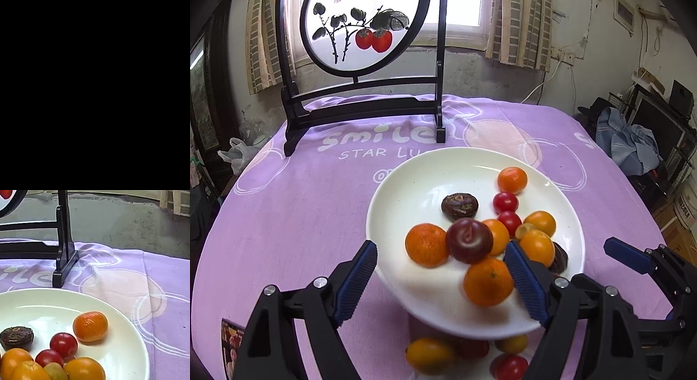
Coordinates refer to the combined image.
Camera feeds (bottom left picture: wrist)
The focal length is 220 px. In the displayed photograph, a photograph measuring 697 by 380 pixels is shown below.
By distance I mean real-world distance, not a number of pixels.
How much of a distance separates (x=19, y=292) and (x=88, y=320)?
0.124 meters

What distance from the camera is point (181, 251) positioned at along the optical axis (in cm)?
101.8

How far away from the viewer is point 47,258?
1.501ft

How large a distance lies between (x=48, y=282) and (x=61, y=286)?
0.089 ft

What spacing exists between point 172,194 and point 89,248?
1.688 ft

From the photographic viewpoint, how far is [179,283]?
40.7cm

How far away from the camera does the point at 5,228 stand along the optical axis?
0.438 m

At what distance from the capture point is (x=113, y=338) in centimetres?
26.0

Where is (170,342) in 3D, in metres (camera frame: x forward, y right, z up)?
(0.268, 0.101, -0.069)

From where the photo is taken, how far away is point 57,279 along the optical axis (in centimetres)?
40.2

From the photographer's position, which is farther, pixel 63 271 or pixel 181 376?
pixel 63 271

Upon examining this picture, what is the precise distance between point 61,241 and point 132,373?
0.956 feet

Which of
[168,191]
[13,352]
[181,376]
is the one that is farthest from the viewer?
[168,191]

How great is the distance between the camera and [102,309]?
29.2 centimetres

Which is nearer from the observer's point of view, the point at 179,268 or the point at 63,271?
the point at 63,271

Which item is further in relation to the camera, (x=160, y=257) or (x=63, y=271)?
(x=160, y=257)

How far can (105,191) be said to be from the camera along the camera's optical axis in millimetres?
962

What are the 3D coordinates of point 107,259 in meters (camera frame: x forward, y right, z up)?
(0.502, 0.030, 0.060)

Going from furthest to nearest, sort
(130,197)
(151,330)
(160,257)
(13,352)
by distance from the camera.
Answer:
(130,197)
(160,257)
(151,330)
(13,352)

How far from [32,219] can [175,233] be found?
70.2 cm

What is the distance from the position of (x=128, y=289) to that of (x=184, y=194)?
562 millimetres

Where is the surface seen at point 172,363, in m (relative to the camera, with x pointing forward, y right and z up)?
(0.237, 0.095, -0.086)

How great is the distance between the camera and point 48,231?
1091 mm
